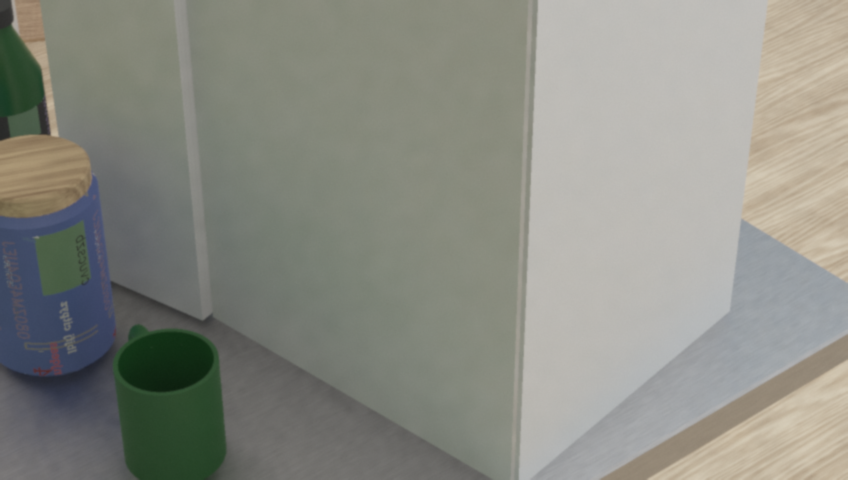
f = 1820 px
Input: camera to the jar at (x=52, y=259) distance pls
I need it in m.
Output: 1.17
Input: Please tell me the depth of pixel (x=79, y=357) as seen from the camera. I need it in m.
Output: 1.23
Input: Straight-line distance, the mug at (x=173, y=419) to the jar at (x=52, y=259) (m)?
Output: 0.14
Input: Is pixel (x=665, y=470) nearer the camera than pixel (x=267, y=36) is?
Output: no
Input: Of the two, pixel (x=39, y=38) and pixel (x=36, y=443), which one is farther back?
Output: pixel (x=39, y=38)
